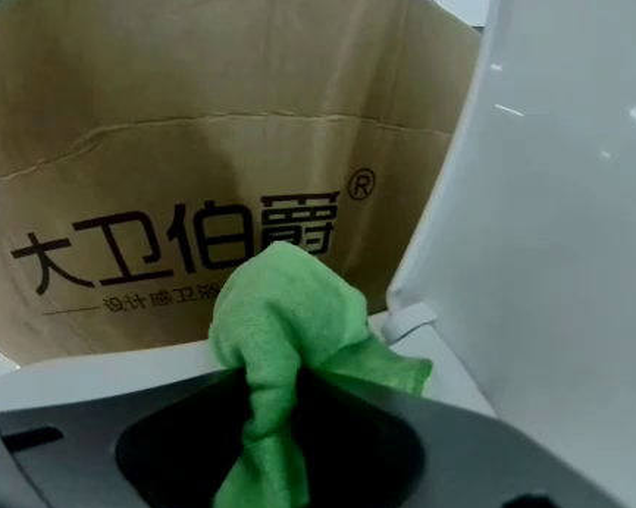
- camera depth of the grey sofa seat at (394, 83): Not in frame
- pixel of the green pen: No green pen in view
- the spot at pixel (241, 439) depth from viewpoint: 8.0 cm
- direct distance the spot at pixel (304, 347)–the spot at pixel (384, 162): 19.8 cm
- lens-to-cardboard box at (193, 115) distance: 12.6 cm
